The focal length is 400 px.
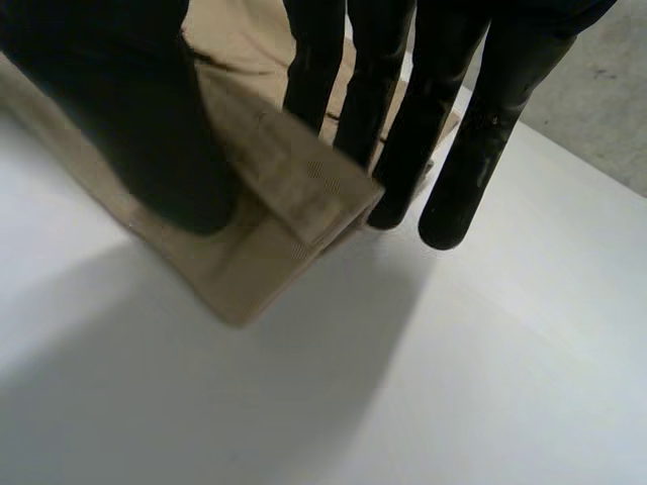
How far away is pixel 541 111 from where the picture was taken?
0.613 metres

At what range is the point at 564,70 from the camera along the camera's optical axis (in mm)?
578

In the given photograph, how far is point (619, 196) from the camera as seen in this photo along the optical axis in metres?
0.546

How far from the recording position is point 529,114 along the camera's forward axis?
62.0 cm

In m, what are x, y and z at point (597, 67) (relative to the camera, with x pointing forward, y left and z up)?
(0.560, -0.395, 0.245)

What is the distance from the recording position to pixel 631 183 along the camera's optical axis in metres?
0.598

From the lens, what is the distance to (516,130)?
576 millimetres

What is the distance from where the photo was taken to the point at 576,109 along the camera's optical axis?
591 mm

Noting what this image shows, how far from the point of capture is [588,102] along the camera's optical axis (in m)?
0.581

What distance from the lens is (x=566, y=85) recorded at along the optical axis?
58.5 cm
